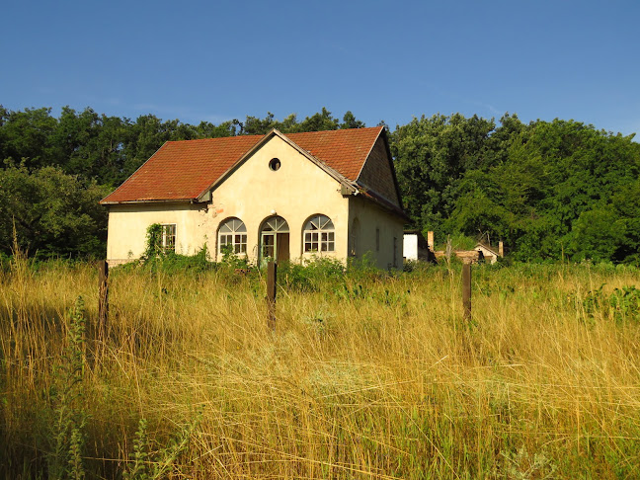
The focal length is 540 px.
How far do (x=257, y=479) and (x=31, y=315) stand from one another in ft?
11.7

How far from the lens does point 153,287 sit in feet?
26.9

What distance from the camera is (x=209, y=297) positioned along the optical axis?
301 inches

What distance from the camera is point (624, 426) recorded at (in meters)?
3.72

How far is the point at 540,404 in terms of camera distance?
393 cm

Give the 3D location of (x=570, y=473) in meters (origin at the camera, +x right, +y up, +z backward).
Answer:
(1.54, -1.43, -3.30)

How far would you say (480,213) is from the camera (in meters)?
50.7

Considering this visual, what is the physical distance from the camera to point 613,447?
140 inches

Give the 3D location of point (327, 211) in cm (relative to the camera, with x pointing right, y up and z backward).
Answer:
(28, 107, -2039)

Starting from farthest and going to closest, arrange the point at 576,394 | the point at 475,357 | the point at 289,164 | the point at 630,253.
1. the point at 630,253
2. the point at 289,164
3. the point at 475,357
4. the point at 576,394

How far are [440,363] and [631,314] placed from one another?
12.4ft

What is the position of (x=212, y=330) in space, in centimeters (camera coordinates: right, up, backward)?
(-118, -100, -594)

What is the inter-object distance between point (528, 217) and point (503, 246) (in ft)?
15.7

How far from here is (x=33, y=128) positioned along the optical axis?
47688 millimetres

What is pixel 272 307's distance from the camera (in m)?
6.00

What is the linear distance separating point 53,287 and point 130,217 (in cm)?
1645

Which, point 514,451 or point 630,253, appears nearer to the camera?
point 514,451

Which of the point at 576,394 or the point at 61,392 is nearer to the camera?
the point at 61,392

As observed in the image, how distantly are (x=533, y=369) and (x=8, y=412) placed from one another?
13.5 ft

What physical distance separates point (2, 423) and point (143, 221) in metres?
20.5

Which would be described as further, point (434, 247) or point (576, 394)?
point (434, 247)

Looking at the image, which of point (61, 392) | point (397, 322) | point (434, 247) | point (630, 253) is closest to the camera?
point (61, 392)

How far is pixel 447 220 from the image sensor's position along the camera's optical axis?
52875 mm
